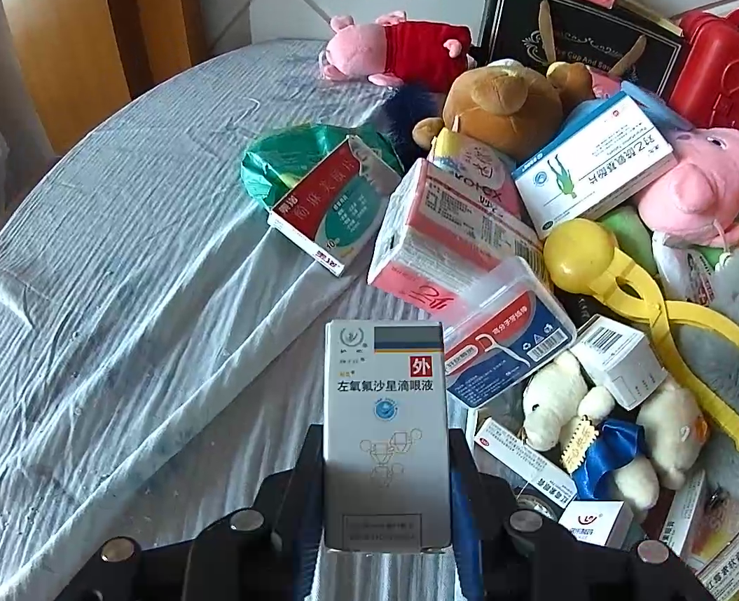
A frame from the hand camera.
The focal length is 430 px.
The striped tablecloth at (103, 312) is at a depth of 0.299 metres.
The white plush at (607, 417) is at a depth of 0.202 metres.
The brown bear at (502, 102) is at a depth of 0.292 metres.
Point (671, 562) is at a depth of 0.054 metres.
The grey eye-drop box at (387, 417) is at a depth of 0.102 metres.
